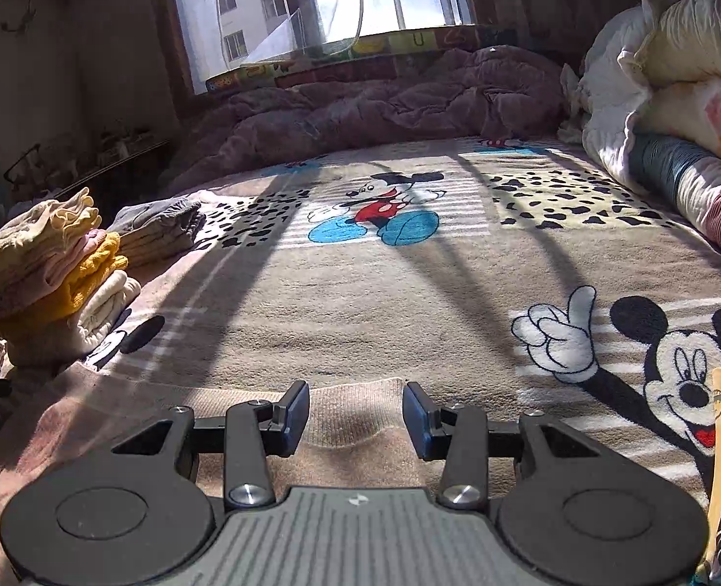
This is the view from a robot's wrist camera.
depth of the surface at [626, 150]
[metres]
around 0.48m
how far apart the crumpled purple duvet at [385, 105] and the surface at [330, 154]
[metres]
around 0.27m
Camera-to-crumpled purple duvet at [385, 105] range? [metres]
around 1.13m
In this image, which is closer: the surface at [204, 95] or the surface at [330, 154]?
the surface at [330, 154]
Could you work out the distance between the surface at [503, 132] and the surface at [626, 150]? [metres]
around 0.52m
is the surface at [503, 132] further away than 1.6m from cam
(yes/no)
no
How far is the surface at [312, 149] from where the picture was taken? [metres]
around 1.15m
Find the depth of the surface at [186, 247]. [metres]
around 0.60m
